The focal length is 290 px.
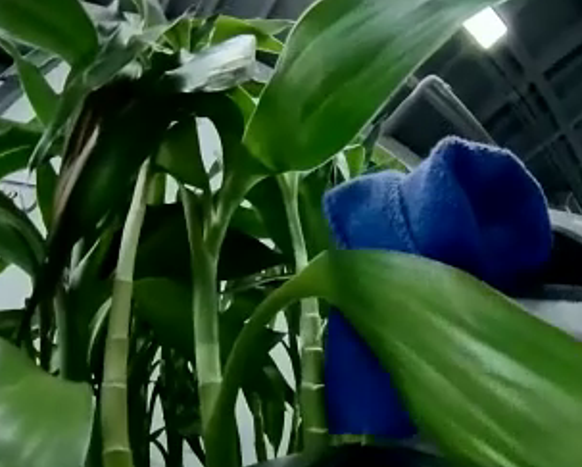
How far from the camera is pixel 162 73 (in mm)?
140

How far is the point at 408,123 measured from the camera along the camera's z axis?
214.9 cm

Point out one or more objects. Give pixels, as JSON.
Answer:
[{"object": "broad leaf", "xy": [513, 377]}]

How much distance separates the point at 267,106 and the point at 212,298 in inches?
4.41

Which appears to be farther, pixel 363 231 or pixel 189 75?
pixel 189 75

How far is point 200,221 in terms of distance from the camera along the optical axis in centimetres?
19.8

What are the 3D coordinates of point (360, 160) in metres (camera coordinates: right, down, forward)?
(0.075, -0.084, 0.325)

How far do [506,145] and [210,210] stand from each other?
274.6 centimetres

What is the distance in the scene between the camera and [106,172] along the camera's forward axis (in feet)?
0.430

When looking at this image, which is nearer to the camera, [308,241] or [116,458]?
[116,458]

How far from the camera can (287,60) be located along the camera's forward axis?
13.1 centimetres

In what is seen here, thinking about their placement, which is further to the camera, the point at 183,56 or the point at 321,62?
the point at 183,56

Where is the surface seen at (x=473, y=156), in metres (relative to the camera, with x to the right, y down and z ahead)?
(0.058, -0.028, 0.085)

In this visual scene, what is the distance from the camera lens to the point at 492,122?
1.969m

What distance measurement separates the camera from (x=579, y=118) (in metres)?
1.728

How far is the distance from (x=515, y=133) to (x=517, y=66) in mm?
601

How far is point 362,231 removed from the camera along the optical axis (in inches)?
4.01

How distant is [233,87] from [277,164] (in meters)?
0.068
